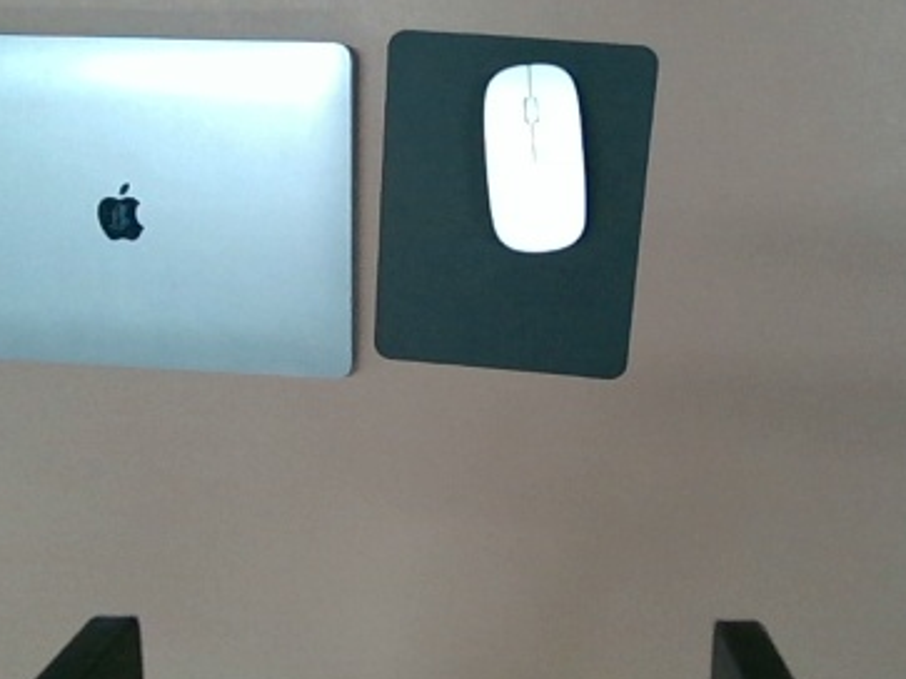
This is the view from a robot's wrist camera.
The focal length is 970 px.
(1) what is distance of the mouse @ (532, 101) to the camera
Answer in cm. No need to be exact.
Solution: 57cm.
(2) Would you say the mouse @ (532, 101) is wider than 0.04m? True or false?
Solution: True.
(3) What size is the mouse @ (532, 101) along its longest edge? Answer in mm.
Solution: 114mm.
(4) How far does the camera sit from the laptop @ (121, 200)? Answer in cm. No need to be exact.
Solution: 62cm.
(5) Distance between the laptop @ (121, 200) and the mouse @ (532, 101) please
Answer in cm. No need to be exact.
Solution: 27cm.
